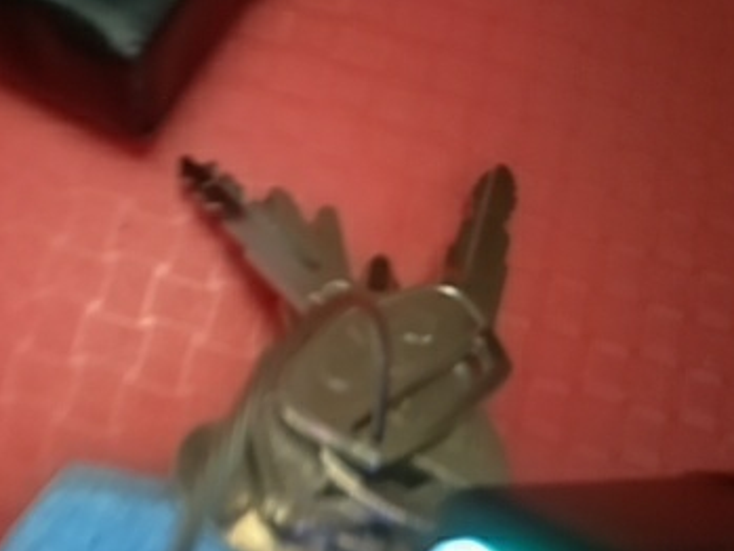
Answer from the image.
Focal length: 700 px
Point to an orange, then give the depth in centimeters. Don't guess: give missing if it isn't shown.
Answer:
missing
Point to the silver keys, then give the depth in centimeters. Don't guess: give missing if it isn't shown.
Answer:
x=369, y=381, 8.2 centimeters
